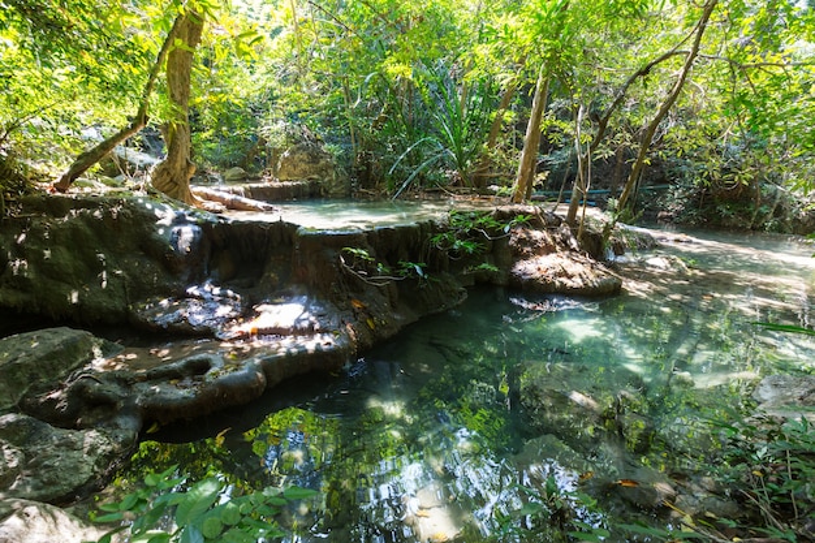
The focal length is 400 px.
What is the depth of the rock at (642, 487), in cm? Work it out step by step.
Edge pixels: (617, 491), (676, 491)
Real span ≈ 32.0 cm
Apparent span = 676 - 617 = 59 px
Distance = focal length × real span / apparent span = 400 × 32.0 / 59 = 216.9 cm
